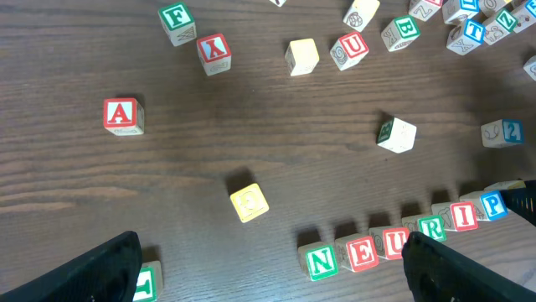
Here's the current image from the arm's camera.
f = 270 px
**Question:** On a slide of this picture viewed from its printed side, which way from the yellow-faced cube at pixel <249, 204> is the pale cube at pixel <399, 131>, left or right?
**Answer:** Right.

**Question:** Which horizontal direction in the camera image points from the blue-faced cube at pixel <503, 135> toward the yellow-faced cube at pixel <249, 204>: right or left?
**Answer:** Left.

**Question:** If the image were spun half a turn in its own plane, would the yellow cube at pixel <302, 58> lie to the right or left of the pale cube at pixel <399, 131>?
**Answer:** Right.

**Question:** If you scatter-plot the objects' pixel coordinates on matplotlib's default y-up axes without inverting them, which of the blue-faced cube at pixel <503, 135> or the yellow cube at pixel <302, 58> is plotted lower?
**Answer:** The yellow cube.

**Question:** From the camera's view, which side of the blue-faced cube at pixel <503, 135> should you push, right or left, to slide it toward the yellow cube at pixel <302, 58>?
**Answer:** Right.

